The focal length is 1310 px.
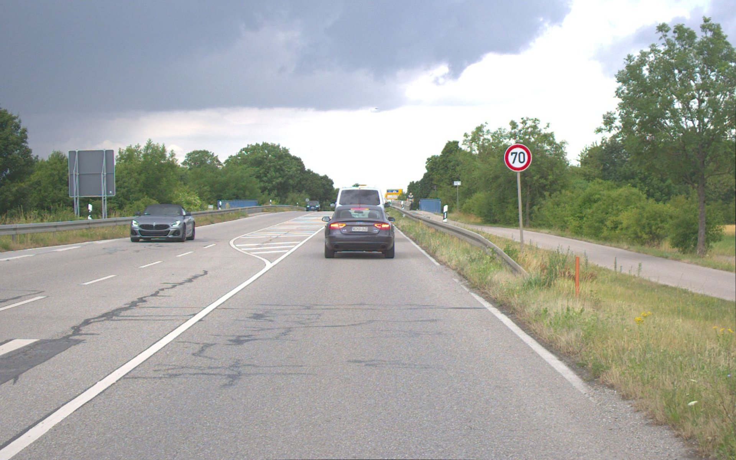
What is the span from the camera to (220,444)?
8.29 meters

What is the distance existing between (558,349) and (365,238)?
19.8m

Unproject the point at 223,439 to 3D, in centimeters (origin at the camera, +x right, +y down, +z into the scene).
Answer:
(-90, 135, 833)

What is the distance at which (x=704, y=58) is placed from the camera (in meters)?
35.0

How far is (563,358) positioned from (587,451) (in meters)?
4.76

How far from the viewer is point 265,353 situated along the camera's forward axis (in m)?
13.0

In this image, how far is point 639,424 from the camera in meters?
8.99

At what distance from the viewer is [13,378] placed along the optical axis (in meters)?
11.0

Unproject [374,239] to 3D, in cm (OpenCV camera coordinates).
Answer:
(22, 34, 3317)

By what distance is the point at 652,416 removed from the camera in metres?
9.17

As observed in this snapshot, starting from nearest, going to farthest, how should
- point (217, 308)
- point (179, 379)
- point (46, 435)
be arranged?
point (46, 435) < point (179, 379) < point (217, 308)

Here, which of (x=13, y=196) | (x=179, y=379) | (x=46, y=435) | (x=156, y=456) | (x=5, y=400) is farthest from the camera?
(x=13, y=196)

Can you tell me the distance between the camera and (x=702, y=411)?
7829mm

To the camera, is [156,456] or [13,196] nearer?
[156,456]

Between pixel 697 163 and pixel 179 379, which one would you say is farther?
pixel 697 163

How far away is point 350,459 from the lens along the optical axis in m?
7.81

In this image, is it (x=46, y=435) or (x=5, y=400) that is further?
(x=5, y=400)

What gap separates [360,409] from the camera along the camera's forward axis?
962cm

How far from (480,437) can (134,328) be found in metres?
7.69

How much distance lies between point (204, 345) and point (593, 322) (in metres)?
4.09

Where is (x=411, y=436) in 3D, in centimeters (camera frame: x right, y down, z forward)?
(30, 136, 853)

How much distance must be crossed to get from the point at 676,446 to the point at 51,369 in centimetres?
583

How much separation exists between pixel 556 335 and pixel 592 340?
1.20 metres
